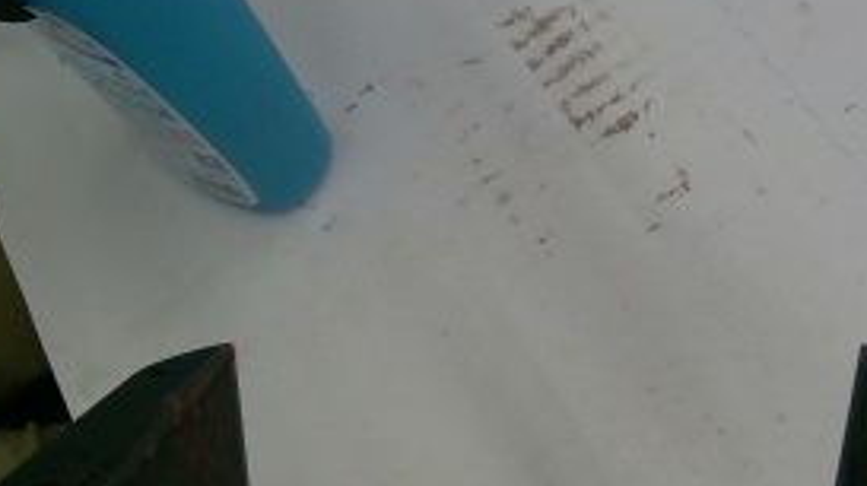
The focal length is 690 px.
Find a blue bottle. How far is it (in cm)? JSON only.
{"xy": [147, 23], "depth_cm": 16.3}
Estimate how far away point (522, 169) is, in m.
0.243
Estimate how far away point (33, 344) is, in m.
0.423
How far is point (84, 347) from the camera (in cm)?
24.5
